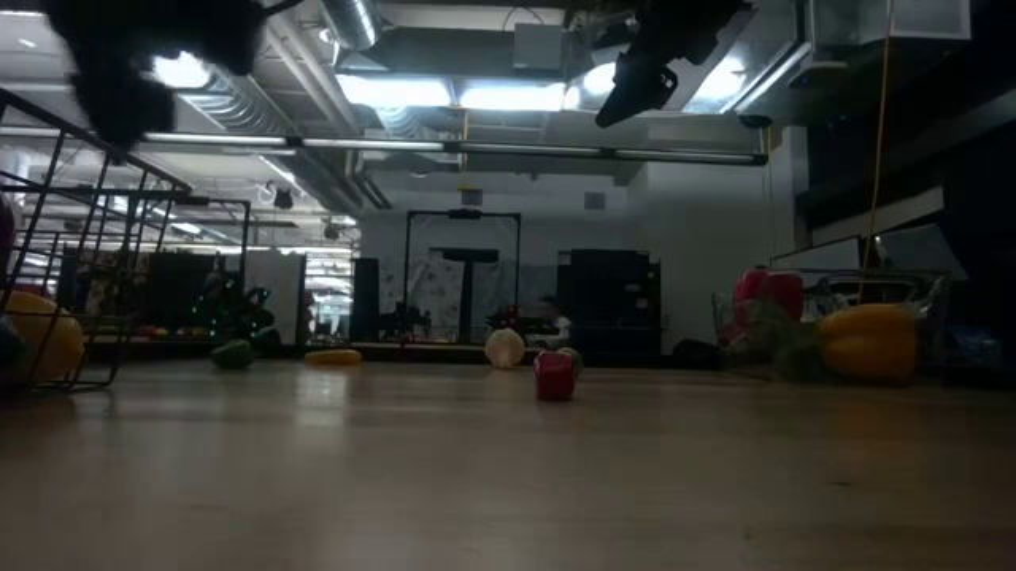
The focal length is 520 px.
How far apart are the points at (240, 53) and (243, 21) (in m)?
0.025
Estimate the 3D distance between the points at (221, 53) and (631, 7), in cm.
32.6
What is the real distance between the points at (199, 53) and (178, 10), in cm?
3.3
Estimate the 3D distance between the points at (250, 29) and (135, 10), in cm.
7.0
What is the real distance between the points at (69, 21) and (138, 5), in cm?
3.5
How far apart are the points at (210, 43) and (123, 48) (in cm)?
8.2
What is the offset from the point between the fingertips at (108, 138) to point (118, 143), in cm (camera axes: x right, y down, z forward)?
-1.1, -0.3, 2.1
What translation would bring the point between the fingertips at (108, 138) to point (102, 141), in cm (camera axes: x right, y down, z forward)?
-1.7, -0.3, 1.7
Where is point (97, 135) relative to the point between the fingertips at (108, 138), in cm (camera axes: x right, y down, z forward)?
-2.0, -0.7, 1.8
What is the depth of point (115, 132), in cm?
32.4
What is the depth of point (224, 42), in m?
0.358
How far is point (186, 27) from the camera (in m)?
0.352
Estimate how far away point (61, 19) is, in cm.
27.4
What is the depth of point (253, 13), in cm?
35.4
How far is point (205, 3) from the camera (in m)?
0.337
